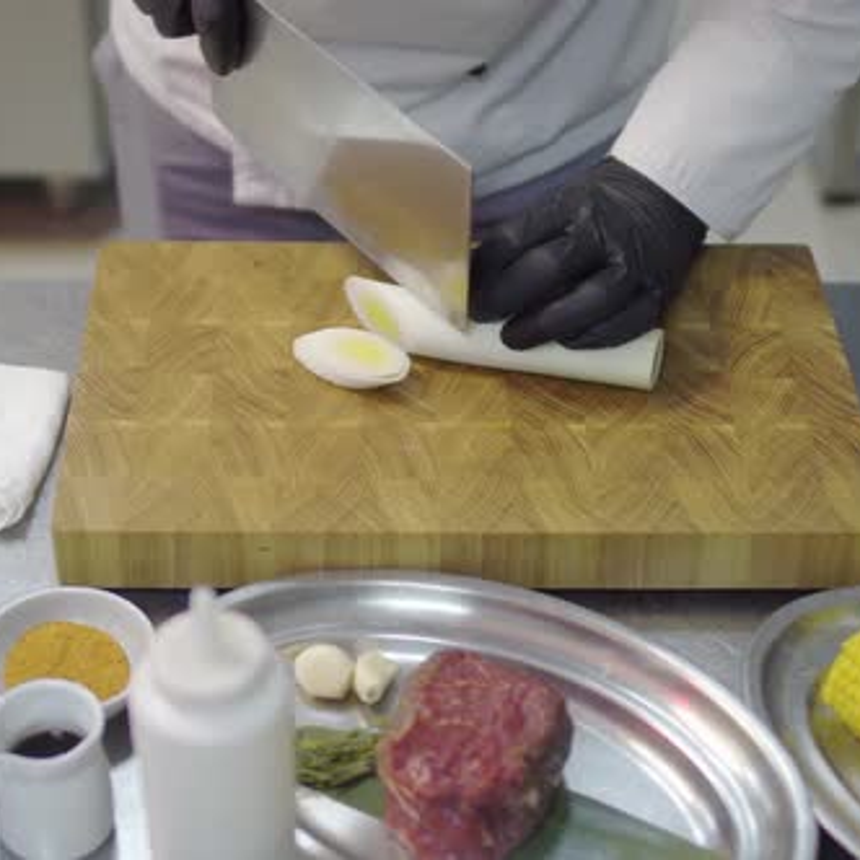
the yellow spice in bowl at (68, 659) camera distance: 4.3ft.
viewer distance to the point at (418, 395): 4.8ft.
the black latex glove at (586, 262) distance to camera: 4.8ft.
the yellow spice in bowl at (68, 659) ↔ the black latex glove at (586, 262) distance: 1.3ft.
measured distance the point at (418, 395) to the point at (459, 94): 0.8ft.
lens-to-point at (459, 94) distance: 5.3ft.
